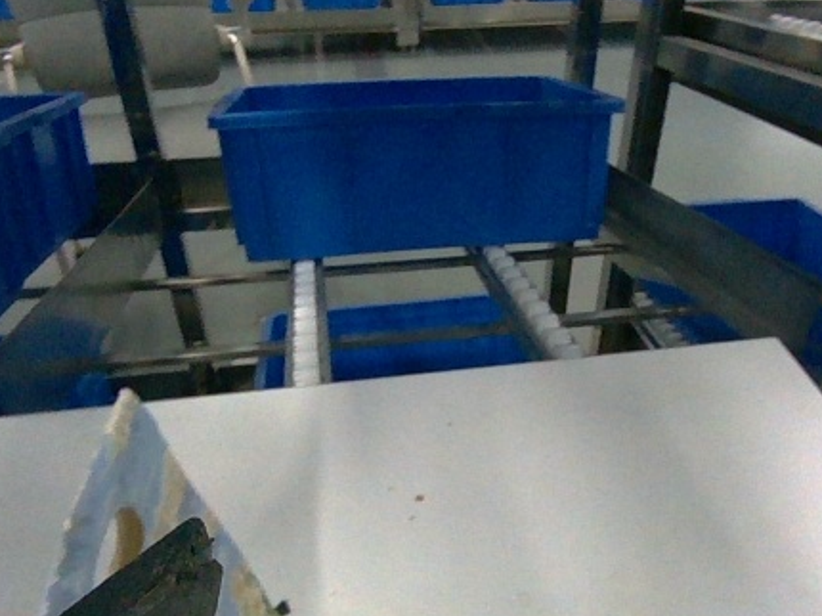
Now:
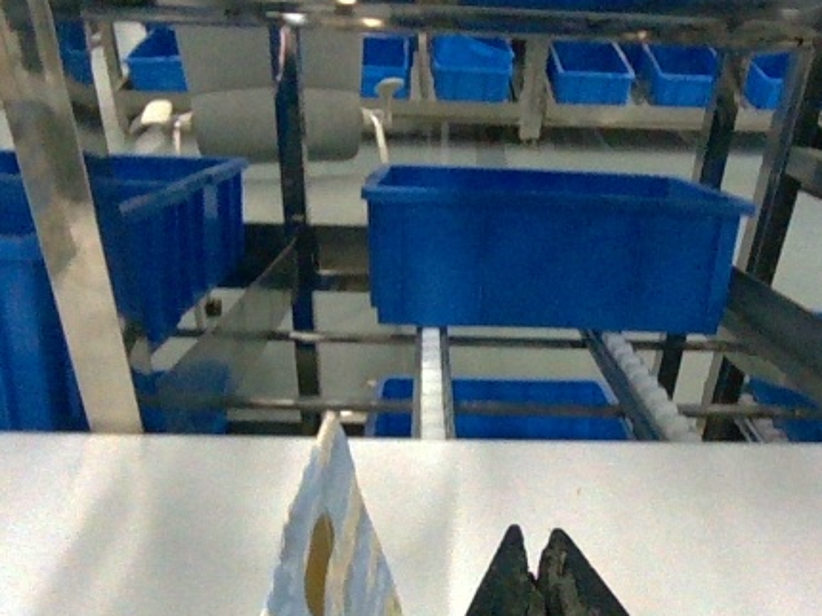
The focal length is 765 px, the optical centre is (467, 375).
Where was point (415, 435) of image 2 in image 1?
[287, 381]
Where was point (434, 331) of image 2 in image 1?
[308, 264]
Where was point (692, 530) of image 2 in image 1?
[568, 451]
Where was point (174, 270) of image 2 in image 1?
[8, 226]
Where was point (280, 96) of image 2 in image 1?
[108, 18]
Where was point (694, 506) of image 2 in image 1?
[569, 424]
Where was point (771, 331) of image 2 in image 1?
[652, 230]
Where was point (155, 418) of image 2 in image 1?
out of view
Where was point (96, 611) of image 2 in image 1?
out of view
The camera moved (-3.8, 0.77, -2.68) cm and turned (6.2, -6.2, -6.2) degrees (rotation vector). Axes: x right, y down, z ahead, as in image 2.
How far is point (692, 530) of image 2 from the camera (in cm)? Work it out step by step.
Same point in image 1: (568, 451)
Lens distortion: small
Without the rotation = (568, 451) rotated by (-6.2, 6.2, 6.2) degrees = (642, 554)
Disparity in x = 642 - 692 = -50 px
Pixels from centre = 642 - 467 = 175 px
Depth = (focal length * move right - pixels from centre * move ahead) / disparity = (765 * (-3.8) - 175 * (-2.68)) / (-50) = (-2907 - (-469)) / (-50) = -2438 / (-50) = 48.8 cm
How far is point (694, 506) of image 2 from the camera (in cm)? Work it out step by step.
Same point in image 1: (569, 424)
Lens distortion: small
Without the rotation = (569, 424) rotated by (-6.2, 6.2, 6.2) degrees = (646, 526)
Disparity in x = 646 - 694 = -48 px
Pixels from centre = 646 - 467 = 179 px
Depth = (focal length * move right - pixels from centre * move ahead) / disparity = (765 * (-3.8) - 179 * (-2.68)) / (-48) = (-2907 - (-479.72)) / (-48) = -2427.28 / (-48) = 50.6 cm
